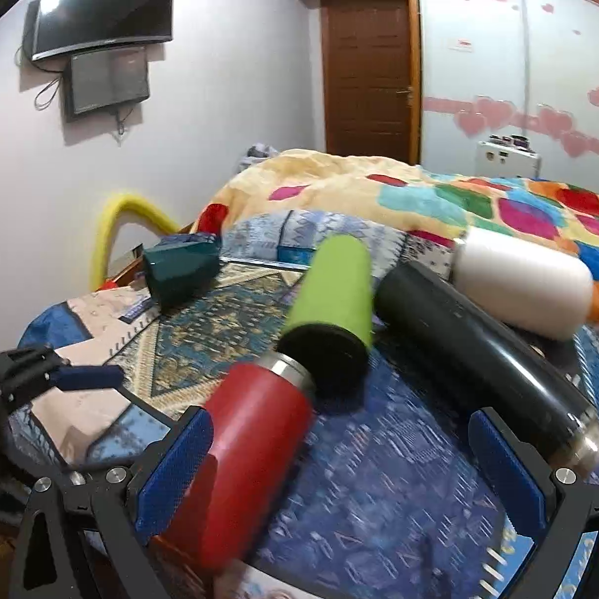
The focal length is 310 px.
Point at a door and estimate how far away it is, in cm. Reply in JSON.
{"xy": [371, 72], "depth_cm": 192.3}
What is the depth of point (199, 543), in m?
0.092
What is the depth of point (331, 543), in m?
0.132
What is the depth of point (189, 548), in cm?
8.9
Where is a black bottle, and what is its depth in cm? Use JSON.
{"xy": [487, 359], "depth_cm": 16.4}
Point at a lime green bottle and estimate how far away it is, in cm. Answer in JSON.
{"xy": [336, 300], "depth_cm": 20.3}
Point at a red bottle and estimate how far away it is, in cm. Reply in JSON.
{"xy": [245, 453], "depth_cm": 12.4}
